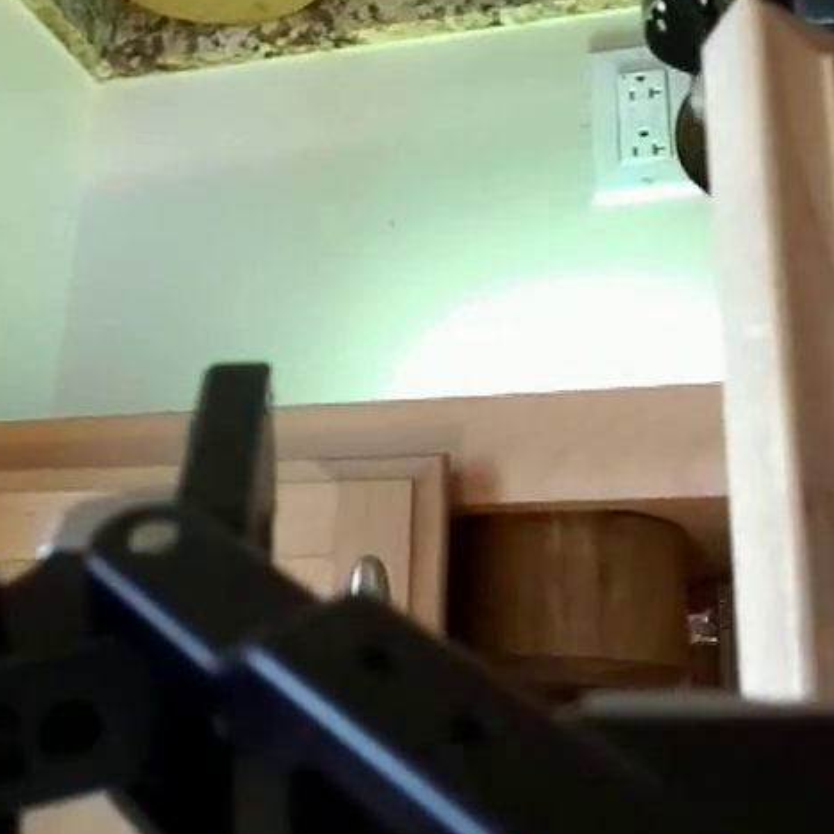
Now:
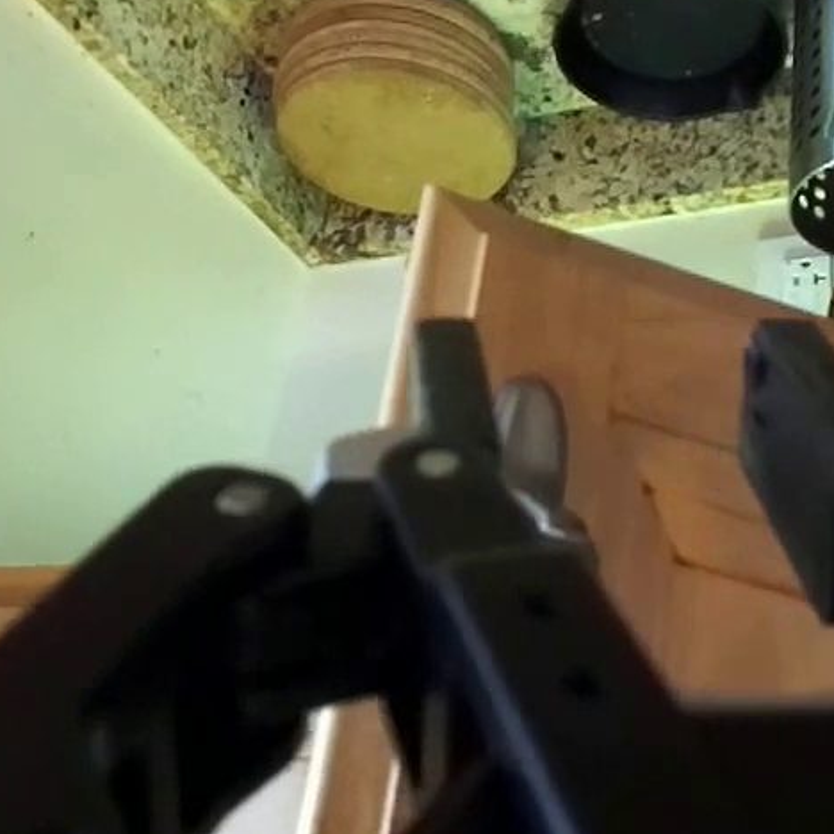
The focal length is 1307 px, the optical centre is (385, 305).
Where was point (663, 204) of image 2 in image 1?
[491, 15]
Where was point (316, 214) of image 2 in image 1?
[105, 22]
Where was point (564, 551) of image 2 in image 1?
on the gripper
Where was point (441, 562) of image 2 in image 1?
on the gripper
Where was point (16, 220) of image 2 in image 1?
out of view
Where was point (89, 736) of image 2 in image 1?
on the gripper
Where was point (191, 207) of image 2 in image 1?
out of view
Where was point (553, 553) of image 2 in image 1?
on the gripper
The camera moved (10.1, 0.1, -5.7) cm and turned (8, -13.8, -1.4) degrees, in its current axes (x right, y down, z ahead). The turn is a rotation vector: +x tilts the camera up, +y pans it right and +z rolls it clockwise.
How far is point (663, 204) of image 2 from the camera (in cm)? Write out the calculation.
In image 1: (491, 15)
Lens distortion: small
With the camera's turn undone = (491, 15) rotated by (-8, 13.8, 1.4) degrees = (820, 200)
Disparity in x = 820 - 663 = 157 px
Pixels from centre = 820 - 385 = 435 px
Depth = (focal length · move right - pixels from centre · move ahead) / disparity = (1307 · 10.1 - 435 · (-5.7)) / 157 = (13200.7 - (-2479.5)) / 157 = 15680.2 / 157 = 99.9 cm
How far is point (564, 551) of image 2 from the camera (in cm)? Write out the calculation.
In image 1: it moves with the camera, so can't triangulate
Depth by eye ≈ 10.5 cm
